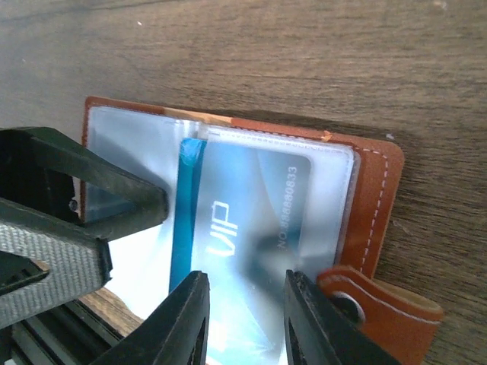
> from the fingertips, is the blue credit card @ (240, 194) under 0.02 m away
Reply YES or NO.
NO
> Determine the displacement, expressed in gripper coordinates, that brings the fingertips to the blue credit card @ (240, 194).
left by 0.002 m, up by 0.024 m, forward by 0.020 m
